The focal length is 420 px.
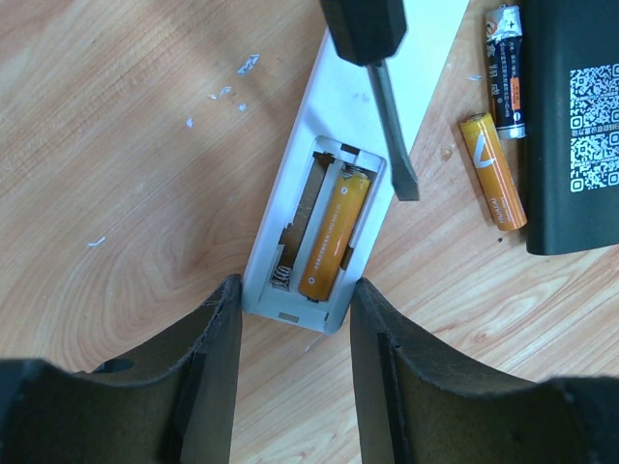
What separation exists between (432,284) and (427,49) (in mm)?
85

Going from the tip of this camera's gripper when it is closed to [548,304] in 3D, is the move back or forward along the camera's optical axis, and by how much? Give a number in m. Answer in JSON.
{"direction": "forward", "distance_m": 0.022}

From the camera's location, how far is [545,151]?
14.3 centimetres

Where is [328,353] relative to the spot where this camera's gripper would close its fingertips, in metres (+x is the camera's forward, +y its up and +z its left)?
(0.014, -0.029, -0.012)

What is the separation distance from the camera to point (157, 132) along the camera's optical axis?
137mm

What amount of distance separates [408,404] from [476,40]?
12.9 cm

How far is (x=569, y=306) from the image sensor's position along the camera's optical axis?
0.173 m

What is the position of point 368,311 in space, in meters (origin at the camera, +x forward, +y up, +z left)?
(0.110, -0.021, -0.015)

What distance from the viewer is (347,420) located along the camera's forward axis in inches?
6.74

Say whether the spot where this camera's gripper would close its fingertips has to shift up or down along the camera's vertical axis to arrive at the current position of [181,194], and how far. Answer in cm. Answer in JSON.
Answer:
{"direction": "up", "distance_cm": 3.2}

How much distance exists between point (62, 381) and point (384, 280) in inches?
5.27

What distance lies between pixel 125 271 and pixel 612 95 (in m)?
0.176

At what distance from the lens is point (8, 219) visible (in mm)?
137

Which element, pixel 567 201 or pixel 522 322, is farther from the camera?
pixel 522 322

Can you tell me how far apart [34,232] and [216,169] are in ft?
0.213

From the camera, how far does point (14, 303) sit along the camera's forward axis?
5.62 inches

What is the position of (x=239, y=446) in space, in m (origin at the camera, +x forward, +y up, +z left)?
(0.167, -0.087, 0.028)

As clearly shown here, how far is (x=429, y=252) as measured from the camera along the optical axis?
0.523 ft

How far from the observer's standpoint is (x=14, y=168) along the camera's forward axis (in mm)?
134

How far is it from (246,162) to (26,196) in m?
0.074

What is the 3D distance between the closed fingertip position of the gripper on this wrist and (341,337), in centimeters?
3.1

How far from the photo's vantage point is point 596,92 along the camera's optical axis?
138mm

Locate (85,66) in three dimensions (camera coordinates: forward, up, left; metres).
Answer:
(0.130, 0.052, 0.071)

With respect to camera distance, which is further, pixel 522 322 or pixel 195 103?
pixel 522 322

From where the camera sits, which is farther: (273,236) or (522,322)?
(522,322)
